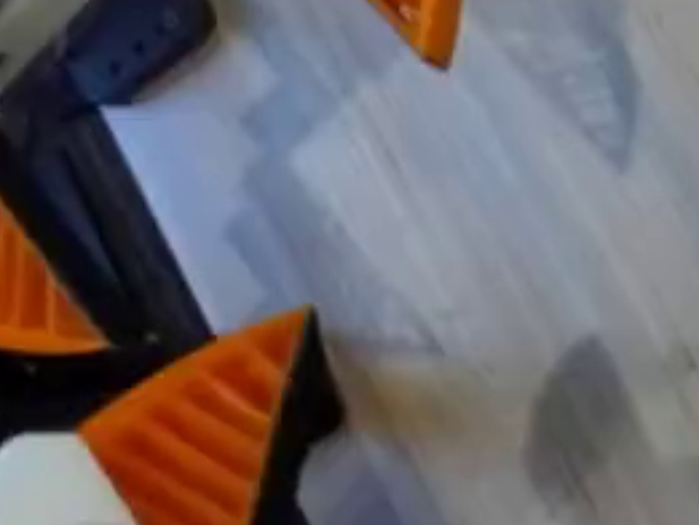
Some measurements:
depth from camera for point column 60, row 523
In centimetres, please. About 16.0cm from the camera.
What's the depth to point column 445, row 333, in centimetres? Around 39.2cm.
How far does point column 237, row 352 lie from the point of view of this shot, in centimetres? About 19.1cm from the camera.
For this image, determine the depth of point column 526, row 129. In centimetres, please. Point column 526, row 129 sits about 37.6cm away.
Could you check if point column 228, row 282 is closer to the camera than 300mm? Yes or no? no
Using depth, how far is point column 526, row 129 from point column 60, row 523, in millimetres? It comes to 259mm.
